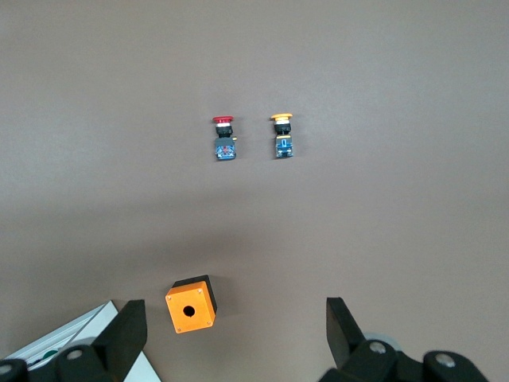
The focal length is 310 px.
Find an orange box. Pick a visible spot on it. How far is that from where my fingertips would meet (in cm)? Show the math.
Where the fingertips would meet: at (236, 304), depth ≈ 16.4 cm
Orange box: at (189, 298), depth ≈ 56.6 cm
Ahead = object depth - fingertip depth = 56.6 - 16.4 = 40.2 cm
Right of the fingertips ≈ -11.2 cm
Down from the fingertips ≈ 13.7 cm
Distance = √(ahead² + right² + down²) = √(40.2² + (-11.2)² + 13.7²) = 43.9 cm
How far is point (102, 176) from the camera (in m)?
0.601
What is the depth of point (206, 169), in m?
0.593
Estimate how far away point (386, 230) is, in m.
0.598
